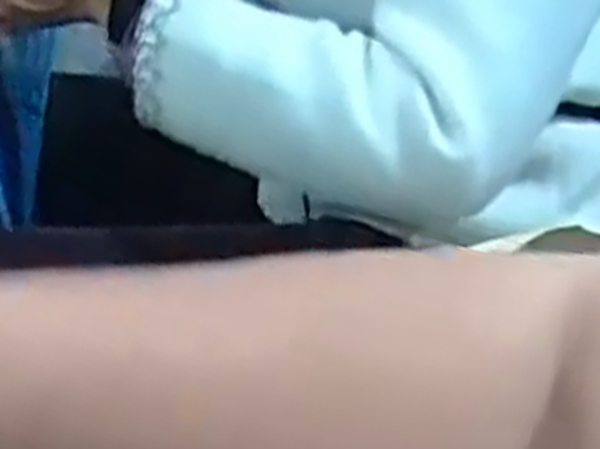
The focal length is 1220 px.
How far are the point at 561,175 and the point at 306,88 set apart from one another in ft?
0.776

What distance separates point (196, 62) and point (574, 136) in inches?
10.80

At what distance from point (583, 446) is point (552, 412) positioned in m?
0.012

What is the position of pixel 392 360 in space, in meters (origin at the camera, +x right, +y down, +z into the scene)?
(0.023, 0.035, 0.306)

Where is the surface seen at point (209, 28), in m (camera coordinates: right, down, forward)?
(-0.055, -0.121, 0.765)

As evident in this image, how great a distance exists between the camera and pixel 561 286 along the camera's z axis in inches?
12.15

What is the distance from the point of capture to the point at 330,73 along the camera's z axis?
0.735m

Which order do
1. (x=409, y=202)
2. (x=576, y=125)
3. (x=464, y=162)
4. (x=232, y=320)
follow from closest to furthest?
(x=232, y=320) → (x=464, y=162) → (x=409, y=202) → (x=576, y=125)

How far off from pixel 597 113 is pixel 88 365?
0.649 meters

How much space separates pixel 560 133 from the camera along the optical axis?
2.764 ft

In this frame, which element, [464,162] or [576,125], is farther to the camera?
[576,125]

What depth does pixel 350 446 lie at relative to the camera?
12.17 inches

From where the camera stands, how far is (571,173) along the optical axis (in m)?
0.876

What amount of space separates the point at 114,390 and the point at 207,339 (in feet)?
0.083

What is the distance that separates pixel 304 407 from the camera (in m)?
0.308

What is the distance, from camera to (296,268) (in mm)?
310

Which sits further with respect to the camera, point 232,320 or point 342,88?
point 342,88

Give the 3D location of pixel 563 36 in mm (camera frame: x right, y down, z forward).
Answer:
(162, -116, 741)

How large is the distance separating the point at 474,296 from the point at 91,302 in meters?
0.095

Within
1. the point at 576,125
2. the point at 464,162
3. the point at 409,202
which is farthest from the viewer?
the point at 576,125

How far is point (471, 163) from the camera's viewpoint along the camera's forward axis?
0.700 m

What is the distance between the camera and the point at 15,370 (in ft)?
0.949
